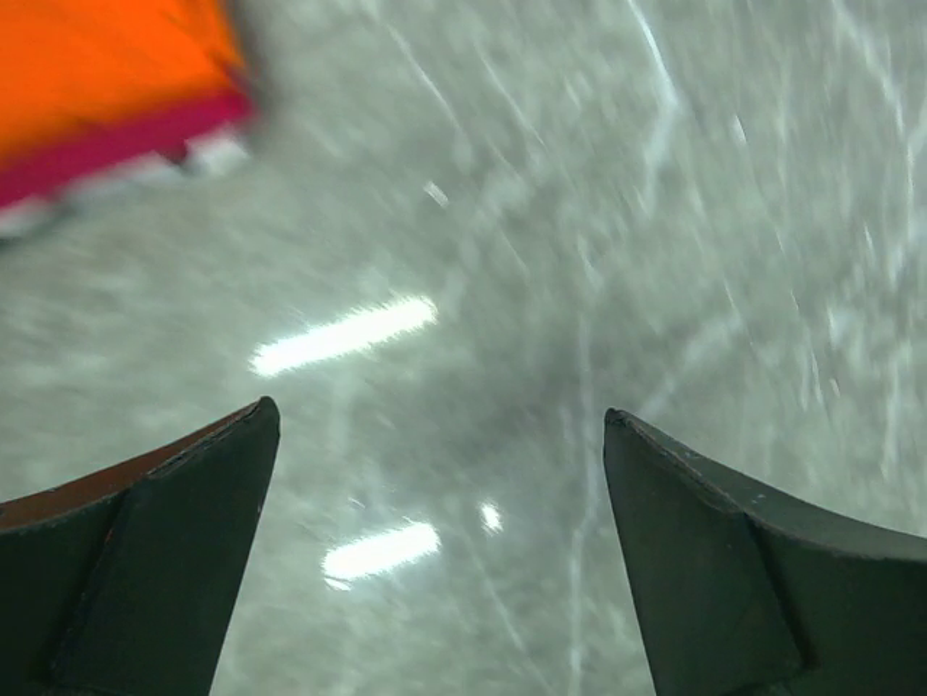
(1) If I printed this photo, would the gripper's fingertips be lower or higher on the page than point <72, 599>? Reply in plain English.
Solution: The gripper's fingertips are higher in the photo.
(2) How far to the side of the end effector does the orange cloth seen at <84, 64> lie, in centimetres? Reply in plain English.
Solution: With respect to the gripper tips, the lateral displacement of the orange cloth seen at <84, 64> is 16.2 centimetres left.
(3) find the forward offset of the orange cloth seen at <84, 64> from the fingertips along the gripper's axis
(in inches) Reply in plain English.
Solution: Along the tool axis, the orange cloth seen at <84, 64> sits beyond the tool tip by 6.7 inches.
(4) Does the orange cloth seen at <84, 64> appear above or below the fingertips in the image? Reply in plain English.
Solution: In the image, the orange cloth seen at <84, 64> is above the fingertips.
